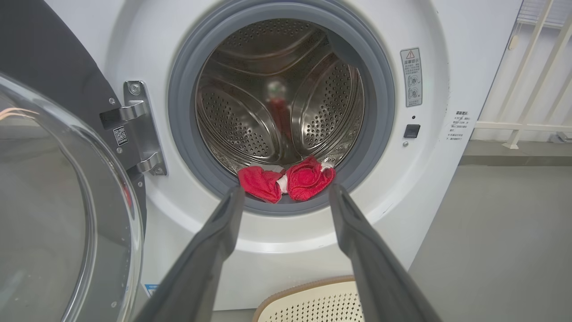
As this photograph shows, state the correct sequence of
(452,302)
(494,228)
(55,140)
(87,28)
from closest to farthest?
(55,140) < (87,28) < (452,302) < (494,228)

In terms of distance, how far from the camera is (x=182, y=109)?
0.303 meters

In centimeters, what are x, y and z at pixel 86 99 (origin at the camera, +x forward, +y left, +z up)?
(20.5, 19.6, 5.5)

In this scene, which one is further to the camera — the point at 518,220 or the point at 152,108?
the point at 518,220

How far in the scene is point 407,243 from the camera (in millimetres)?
441

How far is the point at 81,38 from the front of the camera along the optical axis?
23.4cm

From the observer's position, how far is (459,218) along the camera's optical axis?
0.814 m

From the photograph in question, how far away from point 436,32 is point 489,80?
0.376ft

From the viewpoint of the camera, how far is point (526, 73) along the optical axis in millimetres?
1098

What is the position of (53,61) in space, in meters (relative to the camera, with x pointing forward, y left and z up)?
(0.171, 0.196, 0.079)

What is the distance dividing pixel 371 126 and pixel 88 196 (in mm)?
371

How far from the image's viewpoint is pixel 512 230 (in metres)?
0.755

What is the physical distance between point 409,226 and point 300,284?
10.05 inches

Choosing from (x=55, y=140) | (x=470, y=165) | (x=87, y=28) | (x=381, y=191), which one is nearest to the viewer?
(x=55, y=140)

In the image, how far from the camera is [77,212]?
19.7 centimetres

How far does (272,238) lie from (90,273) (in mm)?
276

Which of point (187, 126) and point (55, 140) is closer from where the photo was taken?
point (55, 140)

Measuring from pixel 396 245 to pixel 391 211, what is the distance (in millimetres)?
97

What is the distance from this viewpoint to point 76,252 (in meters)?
0.202

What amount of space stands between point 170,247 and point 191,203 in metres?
0.101

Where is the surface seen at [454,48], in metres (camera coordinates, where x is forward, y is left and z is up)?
(0.276, -0.221, 0.140)

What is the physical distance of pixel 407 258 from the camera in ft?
1.523
